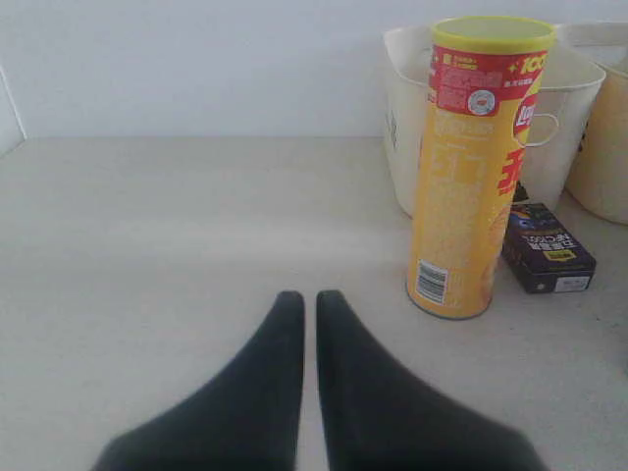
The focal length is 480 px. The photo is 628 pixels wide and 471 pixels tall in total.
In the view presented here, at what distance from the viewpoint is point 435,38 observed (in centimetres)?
29.3

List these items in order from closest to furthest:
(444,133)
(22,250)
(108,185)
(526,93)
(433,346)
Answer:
(526,93)
(444,133)
(433,346)
(22,250)
(108,185)

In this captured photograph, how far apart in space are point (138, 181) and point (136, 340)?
269mm

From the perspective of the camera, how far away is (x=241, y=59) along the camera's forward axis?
0.62 m

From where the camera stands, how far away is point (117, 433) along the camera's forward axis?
0.29 meters

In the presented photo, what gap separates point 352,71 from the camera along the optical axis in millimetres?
628

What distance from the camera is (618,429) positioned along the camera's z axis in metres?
0.29

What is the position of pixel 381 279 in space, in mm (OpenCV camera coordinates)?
(59, 56, 411)

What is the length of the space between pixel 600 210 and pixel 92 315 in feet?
1.54

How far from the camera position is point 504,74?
0.894ft

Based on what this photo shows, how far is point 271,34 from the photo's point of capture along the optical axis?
0.61 meters

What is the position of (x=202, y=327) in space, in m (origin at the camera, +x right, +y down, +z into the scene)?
(-0.083, 0.086, 0.369)

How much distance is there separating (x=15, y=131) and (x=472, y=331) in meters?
0.65

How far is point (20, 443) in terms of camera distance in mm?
291

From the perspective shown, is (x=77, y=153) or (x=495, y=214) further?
(x=77, y=153)

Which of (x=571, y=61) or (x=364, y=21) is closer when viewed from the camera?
(x=571, y=61)

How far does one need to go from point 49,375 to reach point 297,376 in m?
0.32

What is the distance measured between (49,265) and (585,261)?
451 millimetres

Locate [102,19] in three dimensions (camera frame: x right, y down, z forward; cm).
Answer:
(-26.0, -24.2, 60.6)

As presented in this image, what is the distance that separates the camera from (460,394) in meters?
0.31

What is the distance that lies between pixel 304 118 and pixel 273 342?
59.8cm

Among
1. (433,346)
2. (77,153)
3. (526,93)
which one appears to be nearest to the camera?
(526,93)

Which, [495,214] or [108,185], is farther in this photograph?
[108,185]
